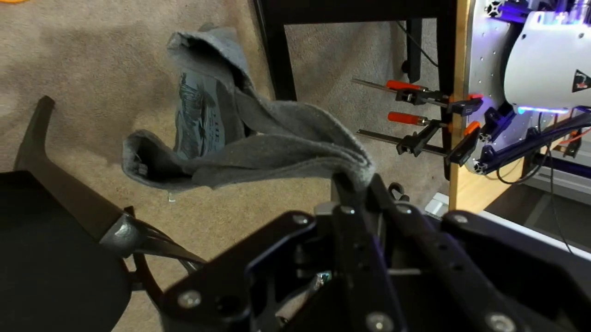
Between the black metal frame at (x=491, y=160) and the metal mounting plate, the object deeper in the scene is the black metal frame.
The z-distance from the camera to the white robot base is 0.550m.
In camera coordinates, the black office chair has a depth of 0.610m.
